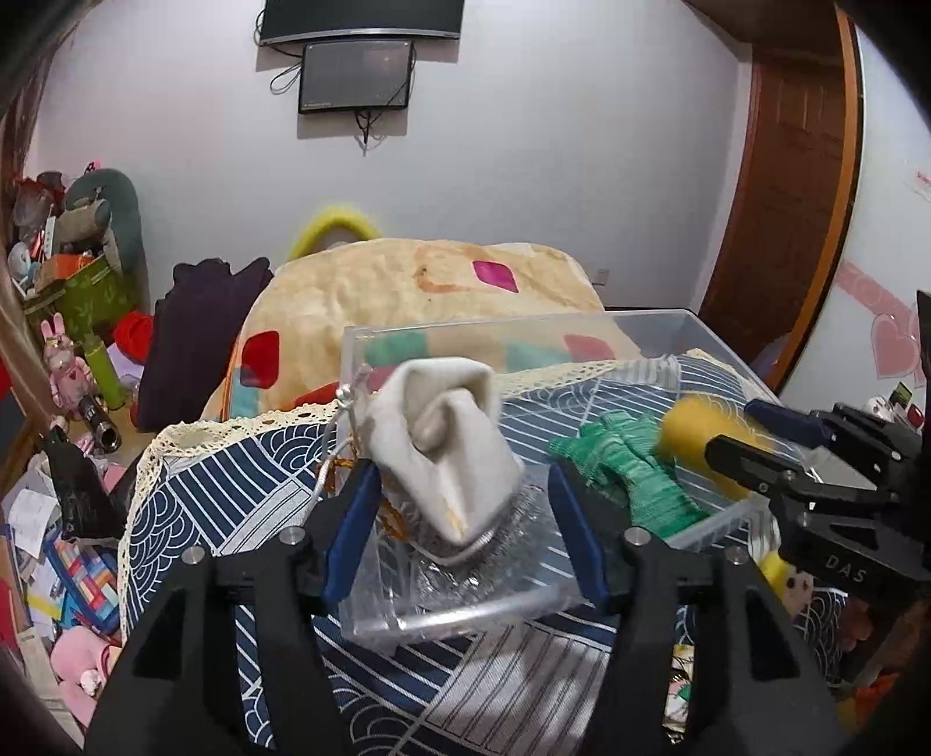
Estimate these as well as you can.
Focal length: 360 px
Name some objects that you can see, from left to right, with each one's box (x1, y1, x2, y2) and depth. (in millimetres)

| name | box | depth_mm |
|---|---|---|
| dark purple garment | [137, 258, 273, 431] | 477 |
| clear plastic box | [340, 310, 777, 653] | 253 |
| white cloth | [361, 358, 523, 546] | 123 |

